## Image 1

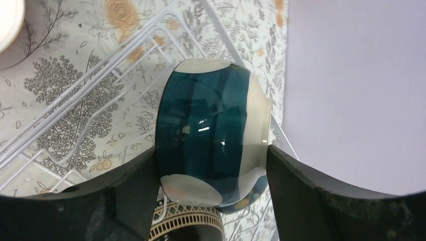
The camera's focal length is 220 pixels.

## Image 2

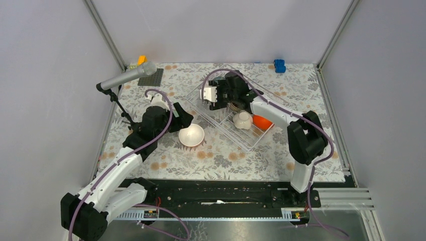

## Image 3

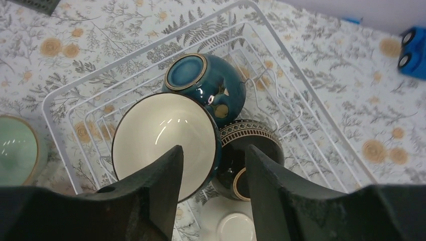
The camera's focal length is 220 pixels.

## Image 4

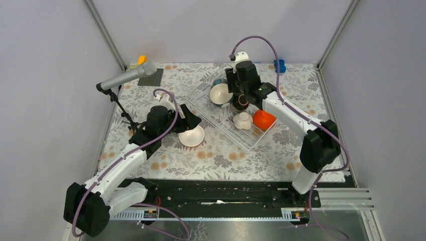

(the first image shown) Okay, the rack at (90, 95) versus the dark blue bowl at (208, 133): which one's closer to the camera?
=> dark blue bowl
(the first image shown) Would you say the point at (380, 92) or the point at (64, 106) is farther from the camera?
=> point at (380, 92)
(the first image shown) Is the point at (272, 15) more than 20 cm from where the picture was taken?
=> yes
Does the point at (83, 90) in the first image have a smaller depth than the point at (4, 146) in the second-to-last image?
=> yes
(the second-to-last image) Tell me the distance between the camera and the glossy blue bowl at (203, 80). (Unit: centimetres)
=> 26.0
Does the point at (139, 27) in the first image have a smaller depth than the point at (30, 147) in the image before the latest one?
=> yes
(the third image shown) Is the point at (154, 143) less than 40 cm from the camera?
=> yes
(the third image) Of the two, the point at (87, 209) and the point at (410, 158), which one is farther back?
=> point at (410, 158)
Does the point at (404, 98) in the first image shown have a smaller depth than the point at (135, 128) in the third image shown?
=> no
